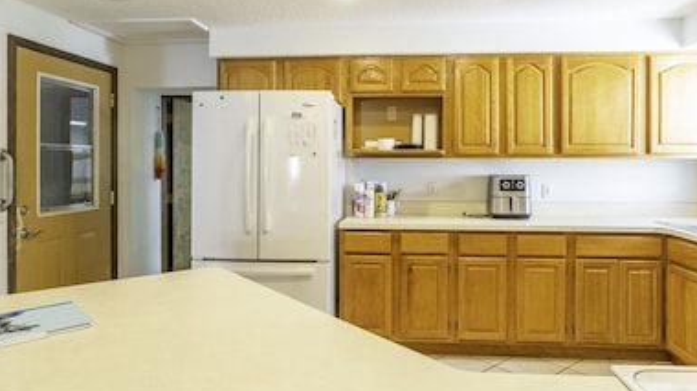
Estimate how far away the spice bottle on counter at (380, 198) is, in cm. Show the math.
Opposite edges: (379, 182), (380, 218)
Actual span ~ 27.3 cm
Span in pixels = sqrt((380 - 379)**2 + (218 - 182)**2) = 36 px
Focal length ~ 490 px
Distance = focal length * actual span / span in pixels = 490 * 27.3 / 36 = 371.6 cm
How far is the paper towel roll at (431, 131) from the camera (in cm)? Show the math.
Opposite edges: (430, 113), (430, 150)
Actual span ~ 28.0 cm
Span in pixels = 150 - 113 = 37 px
Distance = focal length * actual span / span in pixels = 490 * 28.0 / 37 = 370.8 cm
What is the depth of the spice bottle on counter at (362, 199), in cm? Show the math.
Opposite edges: (362, 181), (362, 217)
Actual span ~ 27.2 cm
Span in pixels = 217 - 181 = 36 px
Distance = focal length * actual span / span in pixels = 490 * 27.2 / 36 = 370.2 cm
